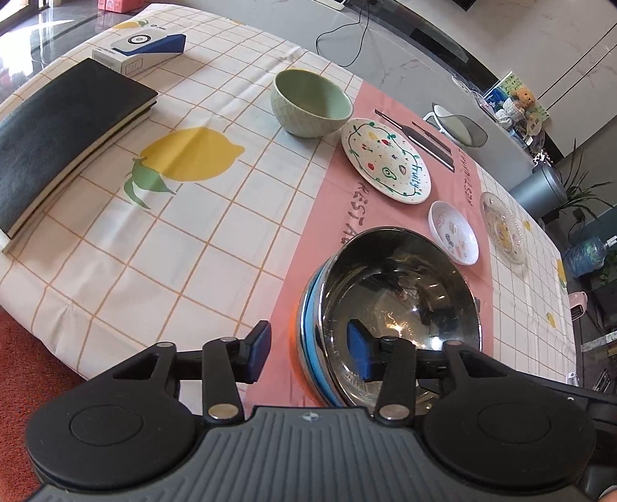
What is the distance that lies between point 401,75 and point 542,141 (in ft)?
3.387

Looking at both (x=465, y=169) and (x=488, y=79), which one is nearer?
(x=465, y=169)

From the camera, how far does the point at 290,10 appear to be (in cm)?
106.3

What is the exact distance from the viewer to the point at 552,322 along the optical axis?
0.425 meters

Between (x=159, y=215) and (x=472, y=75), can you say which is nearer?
(x=159, y=215)

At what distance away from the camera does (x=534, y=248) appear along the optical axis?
508 mm

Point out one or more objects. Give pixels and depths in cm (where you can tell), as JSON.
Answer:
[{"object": "dark notebook", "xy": [59, 137]}, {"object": "clear glass plate", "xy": [504, 227]}, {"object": "small white sticker dish", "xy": [453, 233], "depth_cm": 36.3}, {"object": "green bowl", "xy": [312, 102], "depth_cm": 33.0}]

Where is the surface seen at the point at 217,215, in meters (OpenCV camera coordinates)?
(-0.077, -0.030, 0.238)

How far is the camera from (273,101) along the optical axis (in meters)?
0.278

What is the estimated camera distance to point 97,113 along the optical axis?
199mm

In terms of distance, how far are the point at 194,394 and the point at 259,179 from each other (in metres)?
0.197

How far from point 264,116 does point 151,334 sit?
0.869 ft

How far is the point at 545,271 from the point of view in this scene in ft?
1.627

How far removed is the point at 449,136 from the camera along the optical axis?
3.704 feet

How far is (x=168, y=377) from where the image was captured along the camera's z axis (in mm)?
72

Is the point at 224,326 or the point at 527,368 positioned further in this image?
the point at 527,368

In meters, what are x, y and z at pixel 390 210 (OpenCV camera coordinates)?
(0.095, -0.047, 0.328)

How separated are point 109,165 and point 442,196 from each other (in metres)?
0.425
